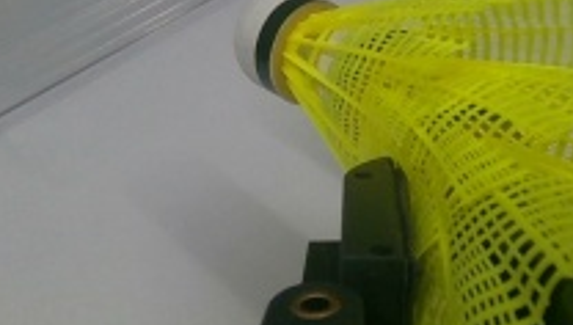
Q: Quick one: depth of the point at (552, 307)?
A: 6.7 cm
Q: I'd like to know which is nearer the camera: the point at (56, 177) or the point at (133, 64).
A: The point at (56, 177)
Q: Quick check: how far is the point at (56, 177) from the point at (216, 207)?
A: 6.3 cm
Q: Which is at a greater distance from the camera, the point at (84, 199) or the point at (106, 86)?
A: The point at (106, 86)
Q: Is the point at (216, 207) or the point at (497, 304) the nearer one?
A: The point at (497, 304)
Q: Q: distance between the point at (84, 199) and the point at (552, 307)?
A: 18.2 cm
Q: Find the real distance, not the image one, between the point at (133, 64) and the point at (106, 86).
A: 1.6 cm
